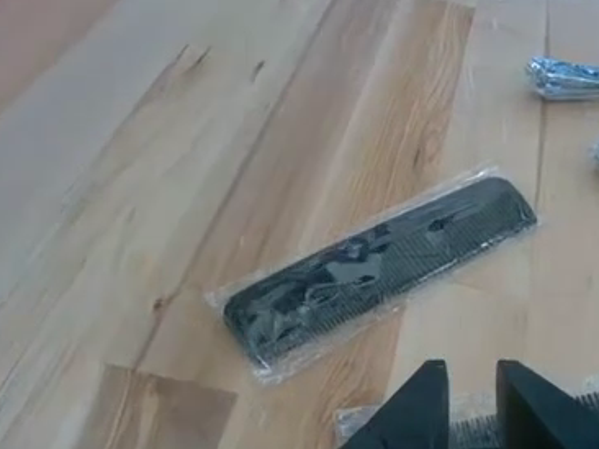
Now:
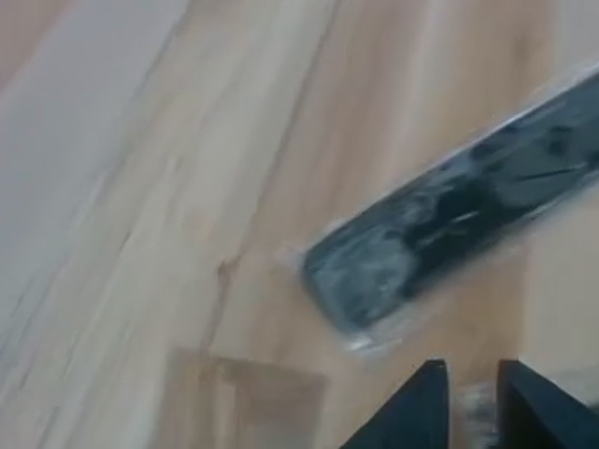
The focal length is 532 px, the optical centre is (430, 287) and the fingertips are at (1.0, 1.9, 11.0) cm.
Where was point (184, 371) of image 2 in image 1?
[115, 384]
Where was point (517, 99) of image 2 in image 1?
[412, 195]
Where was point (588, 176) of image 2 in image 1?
[457, 259]
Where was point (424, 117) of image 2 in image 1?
[339, 200]
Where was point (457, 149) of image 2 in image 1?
[362, 228]
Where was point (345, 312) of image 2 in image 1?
[256, 346]
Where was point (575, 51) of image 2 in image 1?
[459, 165]
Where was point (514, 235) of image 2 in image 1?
[395, 298]
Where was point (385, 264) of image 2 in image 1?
[293, 311]
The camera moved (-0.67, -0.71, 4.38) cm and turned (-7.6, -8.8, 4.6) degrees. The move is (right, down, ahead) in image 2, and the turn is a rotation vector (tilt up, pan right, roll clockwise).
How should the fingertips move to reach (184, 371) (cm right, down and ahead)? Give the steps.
In image 1: (115, 384)
Lens distortion: small
Corrected for the turn = (115, 384) rotated by (7.6, 8.8, -4.6) degrees = (226, 328)
Disparity in y = 328 - 371 = -43 px
Pixels from centre = 328 - 287 = 41 px
Depth = (focal length * move down - pixels from centre * move ahead) / disparity = (532 * (-0.71) - 41 * 4.38) / (-43) = (-377.72 - 179.58) / (-43) = -557.3 / (-43) = 13.0 cm
Right of the camera = (x - centre x) * depth / focal length = (184 - 430) * 13.0 / 532 = -6.0 cm
Down from the camera = (y - centre y) * depth / focal length = (371 - 287) * 13.0 / 532 = 2.1 cm
From the fingertips = (right, down, depth) - fingertips = (-6.0, 2.1, 13.0) - (1.0, 1.9, 11.0) = (-7.0, 0.2, 2.0) cm
Between the fingers? no
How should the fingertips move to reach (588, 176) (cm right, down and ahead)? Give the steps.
In image 1: (457, 259)
Lens distortion: small
Corrected for the turn = (457, 259) rotated by (7.6, 8.8, -4.6) degrees = (536, 180)
Disparity in x = 536 - 588 = -52 px
Pixels from centre = 536 - 430 = 106 px
Depth = (focal length * move right - pixels from centre * move ahead) / disparity = (532 * (-0.67) - 106 * 4.38) / (-52) = (-356.44 - 464.28) / (-52) = -820.72 / (-52) = 15.8 cm
Right of the camera = (x - centre x) * depth / focal length = (588 - 430) * 15.8 / 532 = 4.7 cm
Down from the camera = (y - centre y) * depth / focal length = (176 - 287) * 15.8 / 532 = -3.3 cm
From the fingertips = (right, down, depth) - fingertips = (4.7, -3.3, 15.8) - (1.0, 1.9, 11.0) = (3.7, -5.2, 4.8) cm
Between the fingers? no
